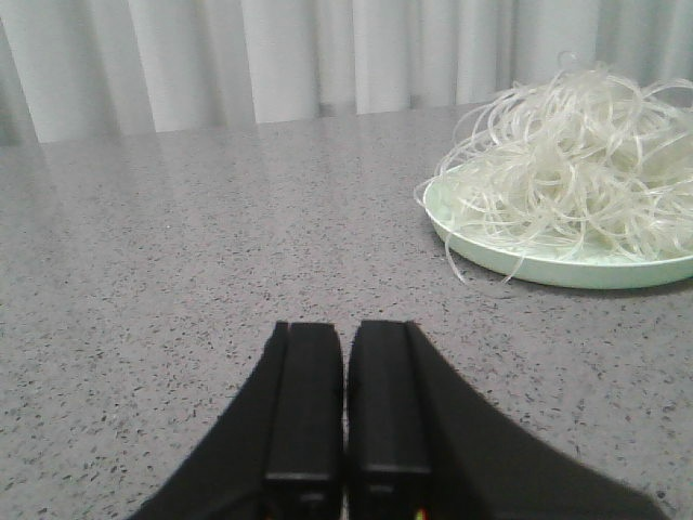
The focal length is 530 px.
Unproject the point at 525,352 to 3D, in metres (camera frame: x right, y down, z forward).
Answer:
(0.078, 0.051, 0.233)

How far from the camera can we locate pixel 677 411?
0.643ft

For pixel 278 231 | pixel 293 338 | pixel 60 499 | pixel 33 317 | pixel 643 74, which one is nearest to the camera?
pixel 293 338

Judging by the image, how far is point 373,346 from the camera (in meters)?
0.11

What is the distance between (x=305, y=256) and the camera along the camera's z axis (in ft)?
1.10

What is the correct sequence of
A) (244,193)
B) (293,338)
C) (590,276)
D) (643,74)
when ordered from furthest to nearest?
(643,74)
(244,193)
(590,276)
(293,338)

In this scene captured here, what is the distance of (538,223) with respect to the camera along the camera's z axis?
1.007 feet

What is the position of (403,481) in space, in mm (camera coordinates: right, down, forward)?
(8, 35, 75)

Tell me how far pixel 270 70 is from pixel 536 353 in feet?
1.76

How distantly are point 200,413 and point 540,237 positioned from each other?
8.26 inches

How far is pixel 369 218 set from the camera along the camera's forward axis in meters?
0.38

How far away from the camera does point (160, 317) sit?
0.932 feet

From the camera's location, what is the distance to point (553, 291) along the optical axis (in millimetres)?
274

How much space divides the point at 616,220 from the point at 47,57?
663 mm

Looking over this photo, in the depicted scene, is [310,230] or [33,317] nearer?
[33,317]

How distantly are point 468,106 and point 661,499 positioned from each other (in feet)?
1.83

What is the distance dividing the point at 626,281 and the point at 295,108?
1.679 ft

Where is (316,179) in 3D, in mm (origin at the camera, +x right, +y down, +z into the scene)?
(-27, -50, 468)

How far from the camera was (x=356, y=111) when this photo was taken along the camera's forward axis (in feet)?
2.27

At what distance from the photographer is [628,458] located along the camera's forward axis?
0.18 meters

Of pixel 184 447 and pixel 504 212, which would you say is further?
pixel 504 212

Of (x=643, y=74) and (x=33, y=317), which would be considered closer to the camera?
(x=33, y=317)
